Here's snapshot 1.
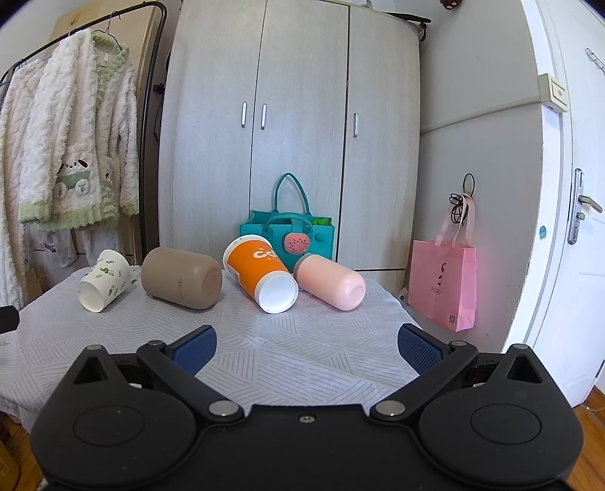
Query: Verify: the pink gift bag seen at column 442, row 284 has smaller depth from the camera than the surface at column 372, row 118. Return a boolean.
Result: true
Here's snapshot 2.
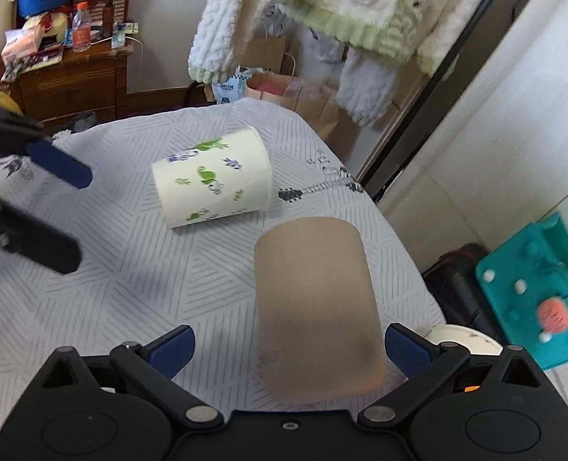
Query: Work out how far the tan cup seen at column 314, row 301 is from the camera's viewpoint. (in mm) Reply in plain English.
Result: The camera is separated from the tan cup seen at column 314, row 301 by 154 mm.
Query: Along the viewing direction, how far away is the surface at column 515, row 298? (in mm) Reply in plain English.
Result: From where the picture was taken, the surface at column 515, row 298 is about 460 mm away.
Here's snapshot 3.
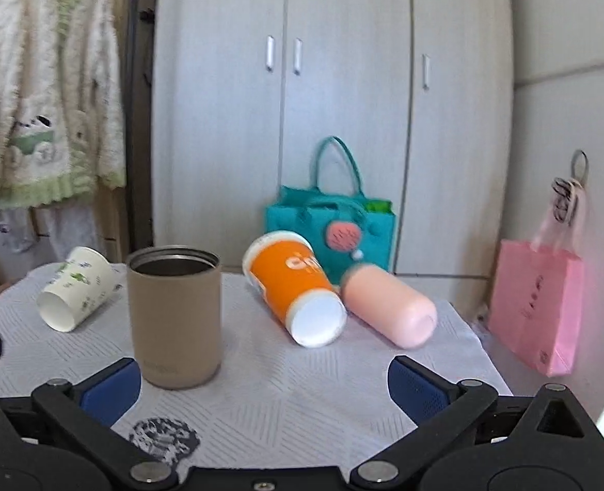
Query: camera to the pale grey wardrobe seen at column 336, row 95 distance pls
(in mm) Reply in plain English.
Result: Relative to the camera, the pale grey wardrobe seen at column 336, row 95 sits at a depth of 980 mm.
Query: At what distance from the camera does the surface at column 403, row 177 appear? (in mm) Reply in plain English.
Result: The photo places the surface at column 403, row 177 at a depth of 1057 mm.
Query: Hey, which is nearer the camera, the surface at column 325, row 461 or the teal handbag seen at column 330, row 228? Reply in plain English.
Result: Of the surface at column 325, row 461 and the teal handbag seen at column 330, row 228, the camera is closer to the surface at column 325, row 461.
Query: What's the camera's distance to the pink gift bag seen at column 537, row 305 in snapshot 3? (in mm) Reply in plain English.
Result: Judging by eye, the pink gift bag seen at column 537, row 305 in snapshot 3 is 789 mm from the camera.
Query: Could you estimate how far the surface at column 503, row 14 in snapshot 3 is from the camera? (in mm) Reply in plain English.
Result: The camera is separated from the surface at column 503, row 14 in snapshot 3 by 938 mm.
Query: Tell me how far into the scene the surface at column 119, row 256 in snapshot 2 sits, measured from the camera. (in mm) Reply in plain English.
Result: The depth at the surface at column 119, row 256 in snapshot 2 is 205 mm.
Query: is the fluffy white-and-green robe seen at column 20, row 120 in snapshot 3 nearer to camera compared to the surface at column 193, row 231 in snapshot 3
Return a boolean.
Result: true
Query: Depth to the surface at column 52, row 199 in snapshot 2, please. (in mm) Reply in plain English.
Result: Relative to the camera, the surface at column 52, row 199 in snapshot 2 sits at a depth of 209 mm.
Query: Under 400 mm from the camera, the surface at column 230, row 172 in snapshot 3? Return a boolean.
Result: false
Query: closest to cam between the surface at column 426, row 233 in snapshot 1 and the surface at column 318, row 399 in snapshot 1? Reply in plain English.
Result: Between the surface at column 426, row 233 in snapshot 1 and the surface at column 318, row 399 in snapshot 1, the lens is nearest to the surface at column 318, row 399 in snapshot 1.
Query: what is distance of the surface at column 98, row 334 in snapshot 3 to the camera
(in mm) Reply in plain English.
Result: The range from the camera to the surface at column 98, row 334 in snapshot 3 is 346 mm.
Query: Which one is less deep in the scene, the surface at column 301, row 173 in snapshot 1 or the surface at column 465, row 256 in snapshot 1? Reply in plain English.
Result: Between the surface at column 301, row 173 in snapshot 1 and the surface at column 465, row 256 in snapshot 1, the one that comes first in depth is the surface at column 465, row 256 in snapshot 1.
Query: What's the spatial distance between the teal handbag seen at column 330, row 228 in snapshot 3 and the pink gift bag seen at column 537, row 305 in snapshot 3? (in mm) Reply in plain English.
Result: The Euclidean distance from the teal handbag seen at column 330, row 228 in snapshot 3 to the pink gift bag seen at column 537, row 305 in snapshot 3 measures 535 mm.
